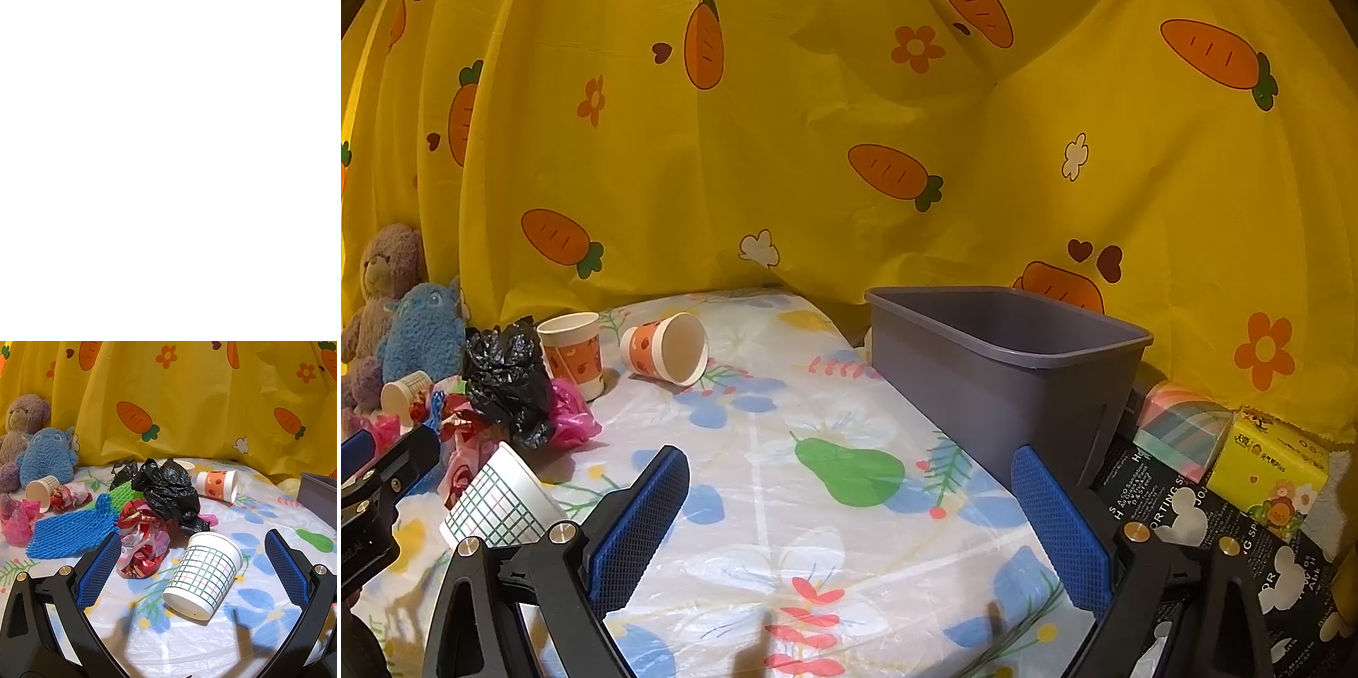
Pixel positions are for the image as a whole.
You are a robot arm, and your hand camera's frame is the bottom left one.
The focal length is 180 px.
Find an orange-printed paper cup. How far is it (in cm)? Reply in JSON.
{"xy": [218, 486], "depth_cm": 36.4}
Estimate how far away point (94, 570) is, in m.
0.07
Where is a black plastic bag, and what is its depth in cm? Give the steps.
Position in the image: (170, 492)
Edge pixels: (157, 514), (191, 482)
Apparent span = √((191 - 157)² + (514 - 482)²) = 47 px
Physical span ≈ 6.1 cm
Distance = focal length · physical span / apparent span = 180 · 6.1 / 47 = 23.4 cm
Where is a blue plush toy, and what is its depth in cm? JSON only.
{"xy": [46, 458], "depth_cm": 34.7}
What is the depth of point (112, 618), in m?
0.13
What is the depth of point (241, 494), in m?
0.42
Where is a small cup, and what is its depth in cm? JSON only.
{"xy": [40, 490], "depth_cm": 25.7}
